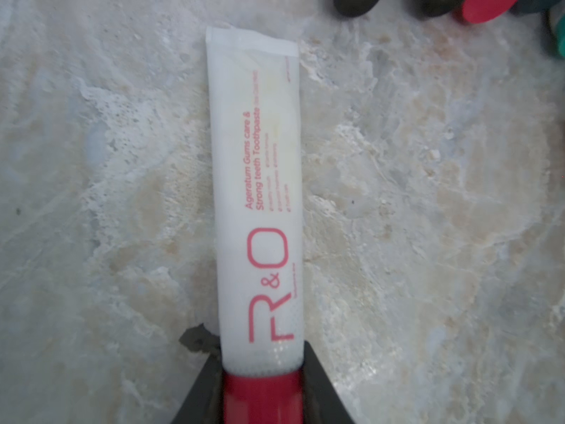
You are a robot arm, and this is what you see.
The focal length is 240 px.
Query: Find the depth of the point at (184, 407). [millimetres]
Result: I'd say 61 mm.
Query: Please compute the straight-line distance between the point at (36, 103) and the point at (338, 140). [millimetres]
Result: Around 143 mm.
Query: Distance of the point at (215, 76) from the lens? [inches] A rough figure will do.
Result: The camera is 4 in from the point at (215, 76).
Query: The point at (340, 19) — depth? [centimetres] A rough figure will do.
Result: Its depth is about 14 cm.
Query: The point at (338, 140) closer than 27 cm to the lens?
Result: yes
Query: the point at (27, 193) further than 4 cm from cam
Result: yes
